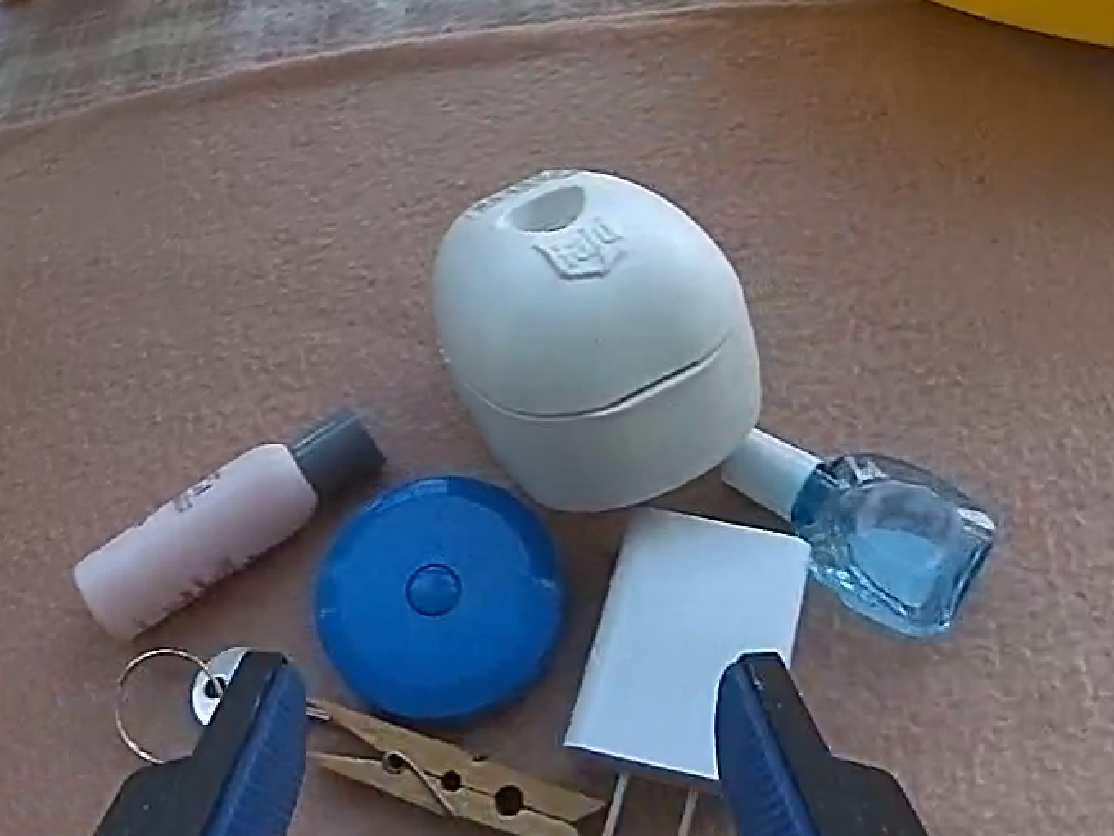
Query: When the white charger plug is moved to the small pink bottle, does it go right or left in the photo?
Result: Left
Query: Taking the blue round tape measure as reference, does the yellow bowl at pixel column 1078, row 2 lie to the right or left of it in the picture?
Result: Right
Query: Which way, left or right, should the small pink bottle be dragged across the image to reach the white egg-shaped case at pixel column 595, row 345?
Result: Right
